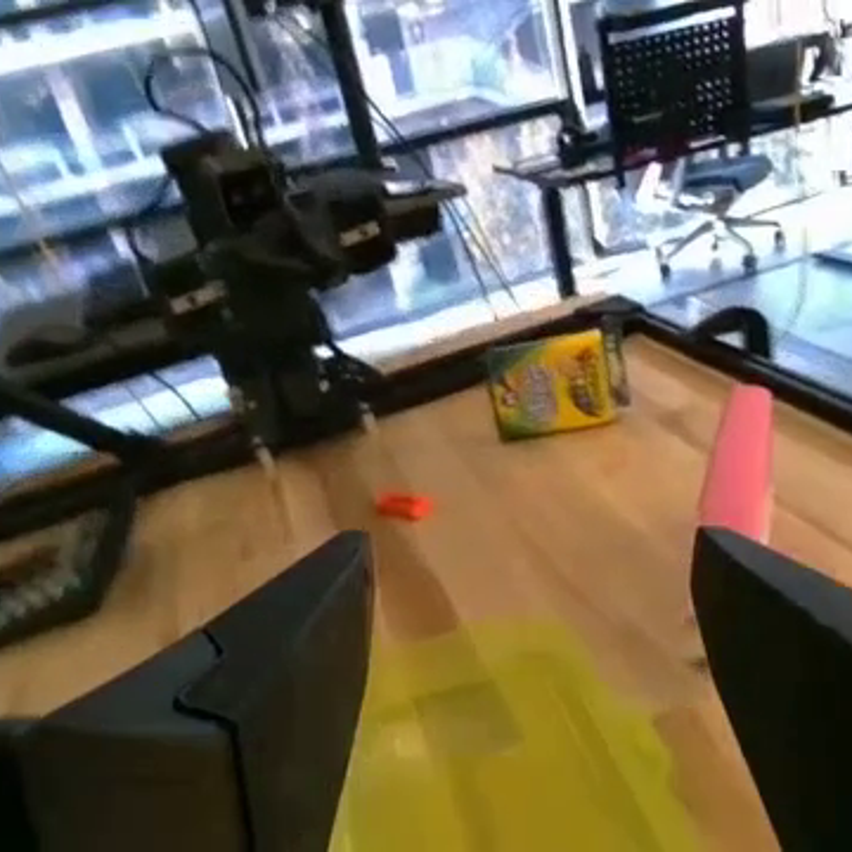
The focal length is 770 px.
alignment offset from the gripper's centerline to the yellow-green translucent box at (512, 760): 0.3 in to the right / 8.8 in down
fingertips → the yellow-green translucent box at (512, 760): 11.7 in
